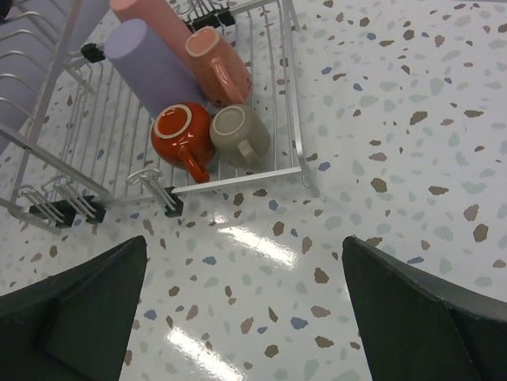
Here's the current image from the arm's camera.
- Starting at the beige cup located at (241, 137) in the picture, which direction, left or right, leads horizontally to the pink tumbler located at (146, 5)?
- left
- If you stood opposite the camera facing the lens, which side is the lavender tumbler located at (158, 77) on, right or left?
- right
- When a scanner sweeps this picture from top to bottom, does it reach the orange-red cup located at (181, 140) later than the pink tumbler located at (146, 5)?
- yes
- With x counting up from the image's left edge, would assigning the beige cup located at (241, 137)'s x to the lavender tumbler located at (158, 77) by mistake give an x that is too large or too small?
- too large
